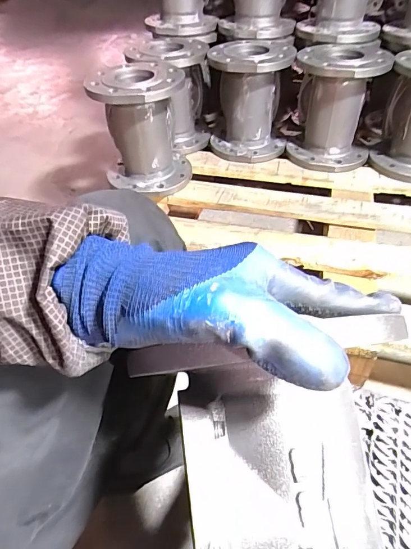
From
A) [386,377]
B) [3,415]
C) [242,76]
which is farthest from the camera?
[242,76]

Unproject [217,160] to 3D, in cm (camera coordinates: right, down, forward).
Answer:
(2.9, -27.7, 92.0)

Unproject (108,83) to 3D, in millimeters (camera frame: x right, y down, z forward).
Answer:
(-183, -357, 708)

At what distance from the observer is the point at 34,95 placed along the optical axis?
64.52 inches

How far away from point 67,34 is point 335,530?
2672 millimetres

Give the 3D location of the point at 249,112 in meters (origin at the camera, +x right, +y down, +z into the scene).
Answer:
(0.102, -0.373, 0.872)

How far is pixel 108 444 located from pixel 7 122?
5.303 ft

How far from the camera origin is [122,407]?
314mm

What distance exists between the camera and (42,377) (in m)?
0.254

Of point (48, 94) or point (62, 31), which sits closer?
point (48, 94)

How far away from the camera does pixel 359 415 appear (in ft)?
1.434

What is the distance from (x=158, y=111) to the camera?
738 mm

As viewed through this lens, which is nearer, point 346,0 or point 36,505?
point 36,505

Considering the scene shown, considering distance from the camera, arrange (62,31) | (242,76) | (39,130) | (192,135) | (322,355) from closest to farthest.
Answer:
(322,355)
(242,76)
(192,135)
(39,130)
(62,31)

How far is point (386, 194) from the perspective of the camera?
81.7 cm

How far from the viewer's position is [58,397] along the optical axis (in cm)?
26.5

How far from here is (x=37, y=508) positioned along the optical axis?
0.938 ft

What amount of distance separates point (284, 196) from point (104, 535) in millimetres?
672

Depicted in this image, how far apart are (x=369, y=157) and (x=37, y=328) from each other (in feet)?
2.830

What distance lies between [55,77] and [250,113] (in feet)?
4.149

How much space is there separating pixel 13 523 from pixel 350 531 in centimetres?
23.4

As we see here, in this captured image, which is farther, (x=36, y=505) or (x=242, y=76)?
(x=242, y=76)

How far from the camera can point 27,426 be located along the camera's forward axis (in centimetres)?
26.4
